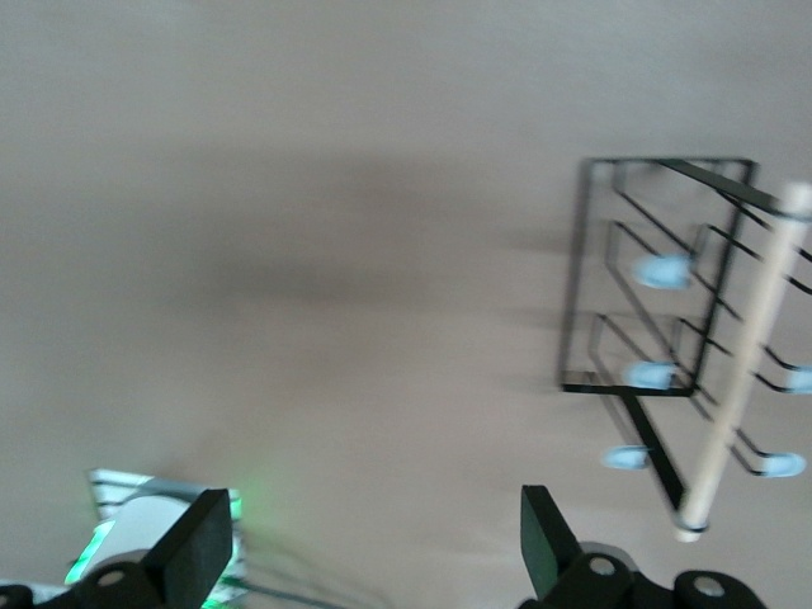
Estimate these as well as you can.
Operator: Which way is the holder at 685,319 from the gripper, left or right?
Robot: From what I can see, right.
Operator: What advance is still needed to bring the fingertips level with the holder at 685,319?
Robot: I'd say 29.6 centimeters.
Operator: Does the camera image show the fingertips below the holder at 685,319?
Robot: Yes.
